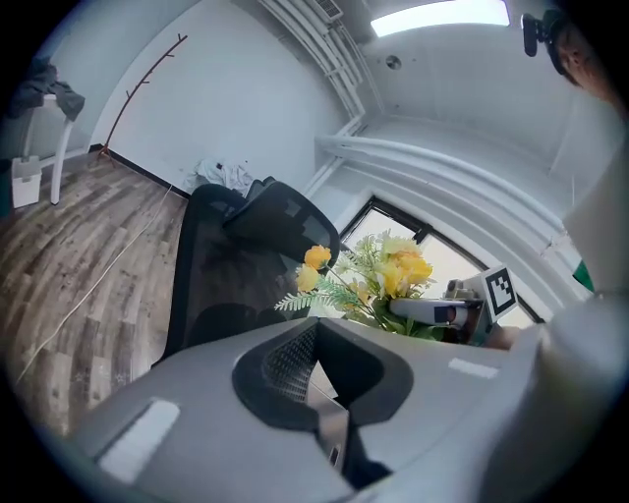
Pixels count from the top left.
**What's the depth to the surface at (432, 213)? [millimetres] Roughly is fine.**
Approx. 1282 millimeters.

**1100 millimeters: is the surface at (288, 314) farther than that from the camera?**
No.

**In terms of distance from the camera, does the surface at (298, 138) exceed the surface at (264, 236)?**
Yes.

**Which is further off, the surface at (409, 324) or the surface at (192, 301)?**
The surface at (192, 301).

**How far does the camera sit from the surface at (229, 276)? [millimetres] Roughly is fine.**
Approx. 336 millimeters.

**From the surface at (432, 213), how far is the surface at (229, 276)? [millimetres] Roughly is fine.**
Approx. 1762 millimeters.

